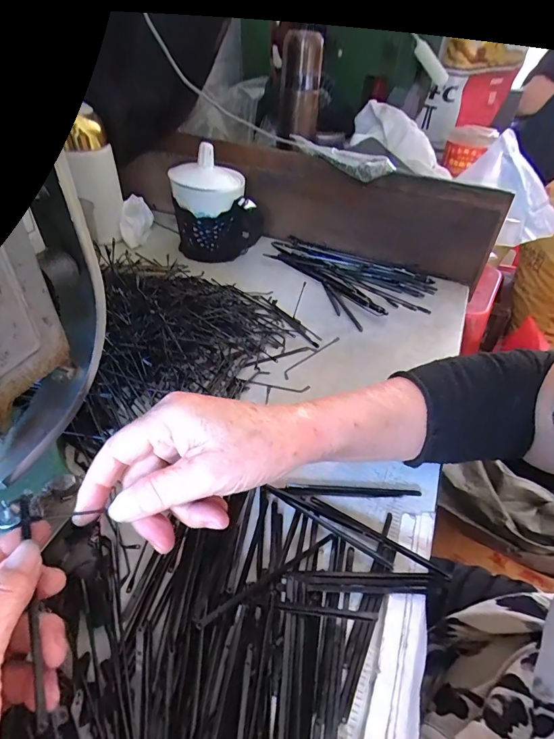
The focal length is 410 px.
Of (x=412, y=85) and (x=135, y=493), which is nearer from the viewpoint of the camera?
(x=135, y=493)

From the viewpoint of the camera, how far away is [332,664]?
0.223m

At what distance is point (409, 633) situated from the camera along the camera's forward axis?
0.766ft

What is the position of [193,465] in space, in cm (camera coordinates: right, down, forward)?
(-4.3, 5.0, 21.1)

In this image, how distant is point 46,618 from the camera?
0.605ft

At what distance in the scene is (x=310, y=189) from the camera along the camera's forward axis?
533 mm

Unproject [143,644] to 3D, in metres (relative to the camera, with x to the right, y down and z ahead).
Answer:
(-0.072, 0.148, 0.220)

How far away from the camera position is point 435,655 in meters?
0.340

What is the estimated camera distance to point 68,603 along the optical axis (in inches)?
9.12

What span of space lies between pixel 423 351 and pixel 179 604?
0.327 metres

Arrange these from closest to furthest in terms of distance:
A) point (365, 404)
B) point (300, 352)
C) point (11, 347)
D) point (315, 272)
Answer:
point (11, 347) → point (365, 404) → point (300, 352) → point (315, 272)

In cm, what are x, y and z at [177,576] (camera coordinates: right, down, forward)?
(-6.1, 12.7, 24.9)

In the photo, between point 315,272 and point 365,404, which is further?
point 315,272

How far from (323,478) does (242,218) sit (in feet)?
1.102

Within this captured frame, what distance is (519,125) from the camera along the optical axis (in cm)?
138.7

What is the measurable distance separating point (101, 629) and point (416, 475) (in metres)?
0.230

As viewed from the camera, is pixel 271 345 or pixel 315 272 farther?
pixel 315 272

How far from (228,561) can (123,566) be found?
6.5 cm

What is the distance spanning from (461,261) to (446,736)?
0.485m

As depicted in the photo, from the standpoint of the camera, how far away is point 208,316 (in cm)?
41.0

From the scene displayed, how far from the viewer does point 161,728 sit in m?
0.195

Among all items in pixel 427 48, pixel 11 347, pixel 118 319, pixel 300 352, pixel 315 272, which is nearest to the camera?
pixel 11 347

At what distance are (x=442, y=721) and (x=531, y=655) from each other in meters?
0.077
